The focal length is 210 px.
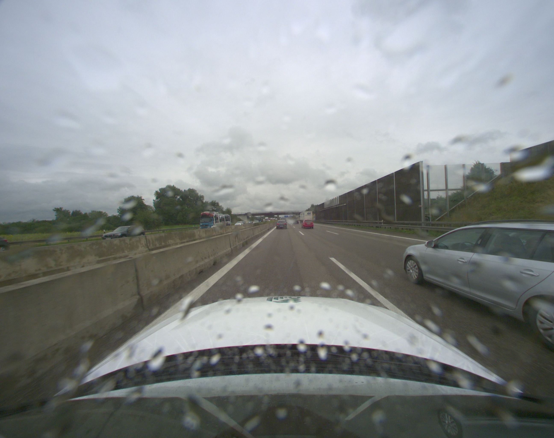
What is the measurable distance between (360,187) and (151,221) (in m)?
69.7

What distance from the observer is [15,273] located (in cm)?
496

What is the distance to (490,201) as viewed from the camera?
786 inches

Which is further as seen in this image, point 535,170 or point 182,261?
point 535,170

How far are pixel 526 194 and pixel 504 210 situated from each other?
91.9 inches

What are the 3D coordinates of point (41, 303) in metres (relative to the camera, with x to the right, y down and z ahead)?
(-2.50, 0.88, 2.16)

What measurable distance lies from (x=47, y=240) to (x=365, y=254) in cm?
2856

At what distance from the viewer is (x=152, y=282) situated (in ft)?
12.9

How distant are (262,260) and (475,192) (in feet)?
88.9

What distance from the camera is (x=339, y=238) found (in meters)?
15.8

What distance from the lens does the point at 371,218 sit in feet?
110

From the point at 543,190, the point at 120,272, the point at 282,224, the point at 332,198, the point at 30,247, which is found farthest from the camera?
the point at 332,198

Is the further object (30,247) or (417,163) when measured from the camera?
(417,163)

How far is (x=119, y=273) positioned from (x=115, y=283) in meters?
0.15

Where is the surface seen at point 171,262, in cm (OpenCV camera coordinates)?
(-243, 97, 459)

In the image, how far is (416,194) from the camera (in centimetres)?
2203

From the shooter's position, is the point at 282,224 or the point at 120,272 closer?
the point at 120,272

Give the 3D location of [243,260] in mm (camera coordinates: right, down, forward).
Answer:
(-1408, 1588, 7838)

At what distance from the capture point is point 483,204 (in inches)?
789

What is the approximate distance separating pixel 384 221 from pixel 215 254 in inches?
990

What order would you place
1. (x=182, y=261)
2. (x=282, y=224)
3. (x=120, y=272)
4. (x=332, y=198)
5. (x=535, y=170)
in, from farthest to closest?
(x=332, y=198)
(x=282, y=224)
(x=535, y=170)
(x=182, y=261)
(x=120, y=272)

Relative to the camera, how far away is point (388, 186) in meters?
27.8

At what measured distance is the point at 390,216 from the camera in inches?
1079
